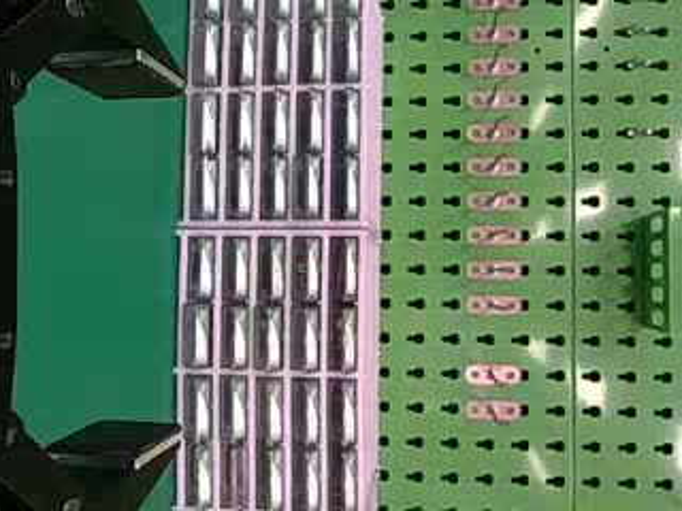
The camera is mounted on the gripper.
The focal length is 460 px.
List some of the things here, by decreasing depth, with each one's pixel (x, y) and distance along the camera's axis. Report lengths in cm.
1. pink pegboard hook: [476, 305]; 65.9 cm
2. pink pegboard hook: [486, 375]; 65.4 cm
3. pink pegboard hook: [497, 411]; 64.8 cm

